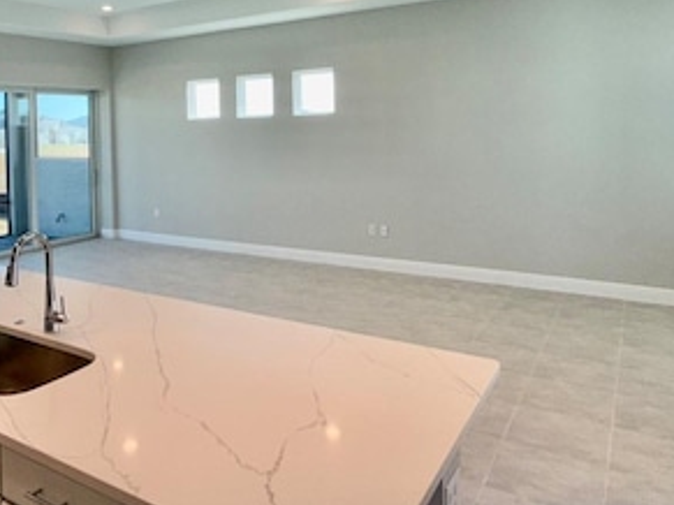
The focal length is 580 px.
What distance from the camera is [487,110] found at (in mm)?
5650

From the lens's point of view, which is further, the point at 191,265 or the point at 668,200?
the point at 191,265

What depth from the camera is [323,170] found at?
6.48 m

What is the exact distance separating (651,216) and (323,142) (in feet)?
9.96

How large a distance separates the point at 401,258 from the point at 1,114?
5.04 metres

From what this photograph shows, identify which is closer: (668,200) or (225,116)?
(668,200)

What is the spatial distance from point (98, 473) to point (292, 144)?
5.68 metres

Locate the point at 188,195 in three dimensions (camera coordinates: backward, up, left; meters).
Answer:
(-7.35, 0.77, 1.97)

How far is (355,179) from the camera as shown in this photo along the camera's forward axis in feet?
20.8

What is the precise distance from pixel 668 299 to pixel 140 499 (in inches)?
206

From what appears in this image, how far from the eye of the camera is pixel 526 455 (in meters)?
3.10

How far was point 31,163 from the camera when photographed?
22.2 feet

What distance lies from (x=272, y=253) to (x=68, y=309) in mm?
4898

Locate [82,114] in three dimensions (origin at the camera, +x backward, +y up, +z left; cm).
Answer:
(-747, 194, 361)

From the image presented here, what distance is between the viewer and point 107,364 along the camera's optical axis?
1.64 m

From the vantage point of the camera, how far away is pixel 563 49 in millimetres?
5265

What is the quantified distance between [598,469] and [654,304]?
9.32 feet

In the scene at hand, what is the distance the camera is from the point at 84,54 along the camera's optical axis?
7.13 m

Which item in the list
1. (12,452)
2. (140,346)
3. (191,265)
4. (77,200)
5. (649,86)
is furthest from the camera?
(77,200)

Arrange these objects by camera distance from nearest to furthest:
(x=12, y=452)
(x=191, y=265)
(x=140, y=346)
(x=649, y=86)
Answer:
(x=12, y=452)
(x=140, y=346)
(x=649, y=86)
(x=191, y=265)

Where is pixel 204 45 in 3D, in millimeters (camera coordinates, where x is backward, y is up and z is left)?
(-6800, 2633, 1682)

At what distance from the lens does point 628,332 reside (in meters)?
4.76

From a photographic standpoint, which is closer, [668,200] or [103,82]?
[668,200]
